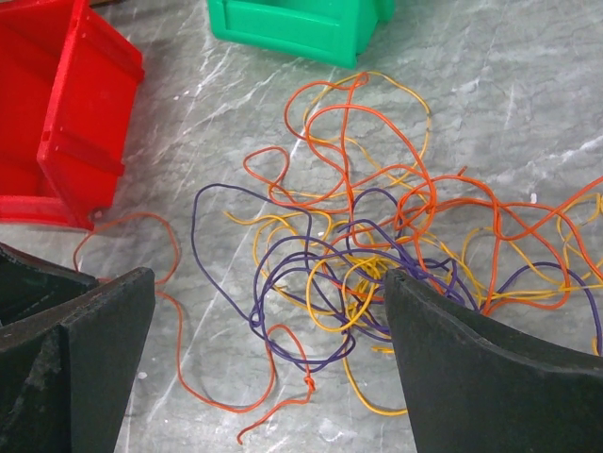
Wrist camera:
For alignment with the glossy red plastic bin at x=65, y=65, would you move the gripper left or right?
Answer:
From what I can see, left.
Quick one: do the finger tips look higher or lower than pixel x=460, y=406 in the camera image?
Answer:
The finger tips are higher in the camera image.
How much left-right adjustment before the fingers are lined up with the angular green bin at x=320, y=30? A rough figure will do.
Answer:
Just about 30 mm to the right.
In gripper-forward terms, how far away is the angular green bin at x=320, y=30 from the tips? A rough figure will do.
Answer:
Something like 185 mm.
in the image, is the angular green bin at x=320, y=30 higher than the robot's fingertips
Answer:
Yes.
